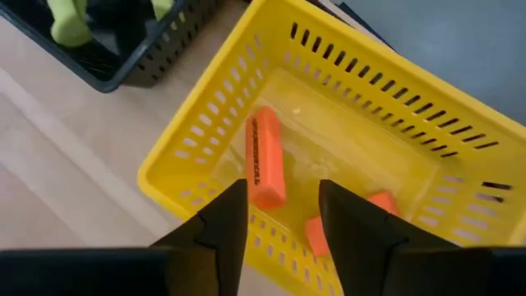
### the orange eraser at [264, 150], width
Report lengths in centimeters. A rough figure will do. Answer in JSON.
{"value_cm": 2}

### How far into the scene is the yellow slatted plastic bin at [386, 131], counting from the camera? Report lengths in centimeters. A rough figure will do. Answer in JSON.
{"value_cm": 17}

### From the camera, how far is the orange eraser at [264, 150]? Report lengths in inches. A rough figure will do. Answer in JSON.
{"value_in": 6}

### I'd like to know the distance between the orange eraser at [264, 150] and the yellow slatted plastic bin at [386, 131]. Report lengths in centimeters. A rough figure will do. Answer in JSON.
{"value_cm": 8}

